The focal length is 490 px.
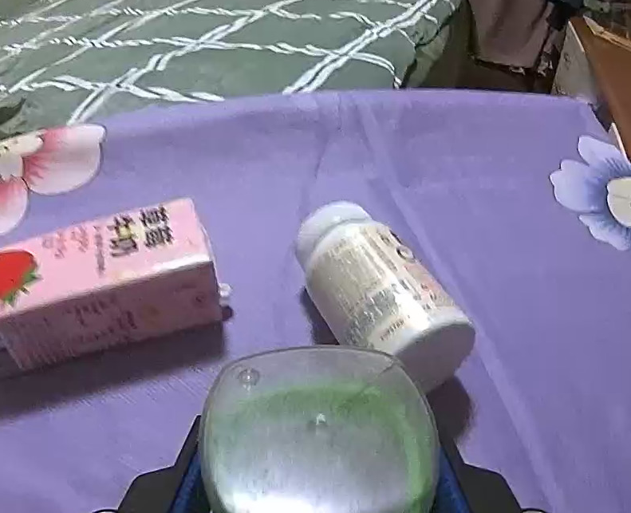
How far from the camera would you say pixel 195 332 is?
0.216 m

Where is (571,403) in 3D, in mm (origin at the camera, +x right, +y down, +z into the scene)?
(117, 64, 193)

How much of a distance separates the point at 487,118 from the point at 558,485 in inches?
10.86

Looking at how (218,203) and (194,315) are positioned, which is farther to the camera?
(218,203)

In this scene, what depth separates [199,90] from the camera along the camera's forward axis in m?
0.795

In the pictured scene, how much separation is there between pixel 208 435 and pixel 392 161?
0.257 m

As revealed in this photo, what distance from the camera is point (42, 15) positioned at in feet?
4.733

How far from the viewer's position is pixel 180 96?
77.7cm

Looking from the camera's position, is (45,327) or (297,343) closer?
(45,327)

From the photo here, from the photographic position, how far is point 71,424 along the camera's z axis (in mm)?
178

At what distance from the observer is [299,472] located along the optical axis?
0.080 m

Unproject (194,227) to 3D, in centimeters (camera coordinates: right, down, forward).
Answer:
(-5.3, -1.3, 21.2)

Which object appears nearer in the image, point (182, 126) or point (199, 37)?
point (182, 126)

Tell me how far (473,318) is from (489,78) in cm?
259.2

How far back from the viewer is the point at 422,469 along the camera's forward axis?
85 millimetres

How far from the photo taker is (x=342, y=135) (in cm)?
32.6

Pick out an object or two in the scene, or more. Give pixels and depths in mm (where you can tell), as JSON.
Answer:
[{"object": "worktop", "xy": [596, 423], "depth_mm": 185}, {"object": "white pill bottle", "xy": [382, 290], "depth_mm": 180}, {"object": "clear plastic bottle", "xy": [318, 465]}, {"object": "pink strawberry milk carton", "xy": [83, 290], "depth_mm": 183}]

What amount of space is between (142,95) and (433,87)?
2.391 feet
